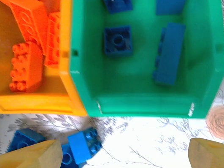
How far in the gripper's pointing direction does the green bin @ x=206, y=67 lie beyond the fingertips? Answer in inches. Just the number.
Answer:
2.2
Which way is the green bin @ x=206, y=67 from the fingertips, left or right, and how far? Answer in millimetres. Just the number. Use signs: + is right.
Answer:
66
